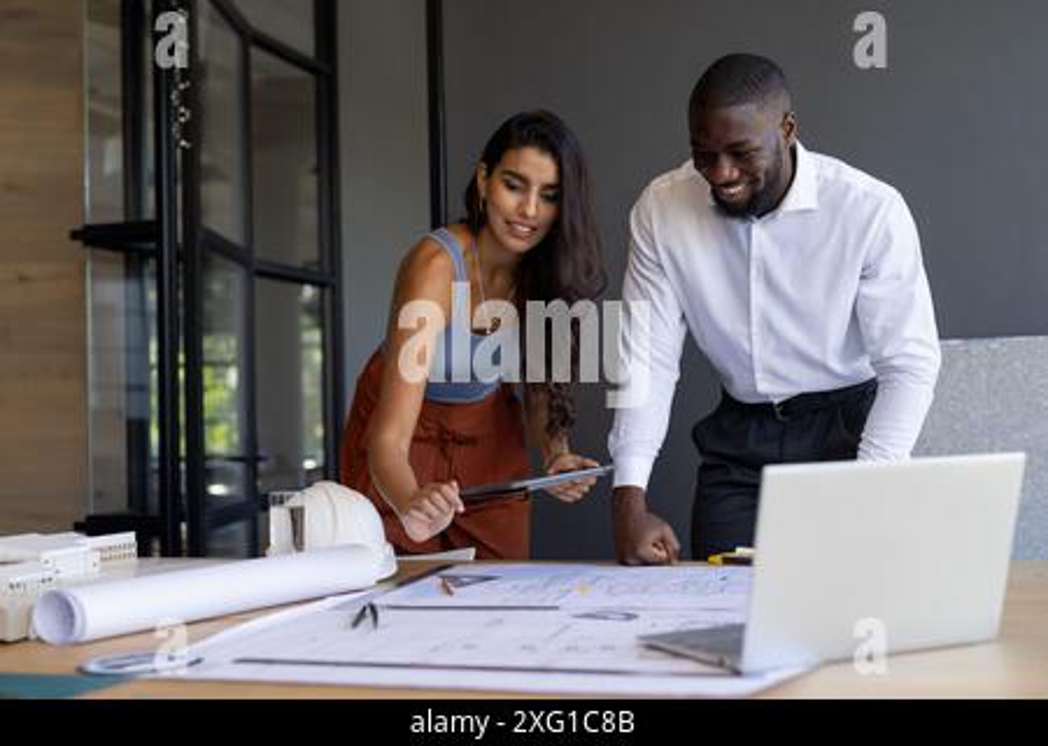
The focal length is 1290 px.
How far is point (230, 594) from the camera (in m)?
1.285
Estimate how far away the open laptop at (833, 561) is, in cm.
102.4
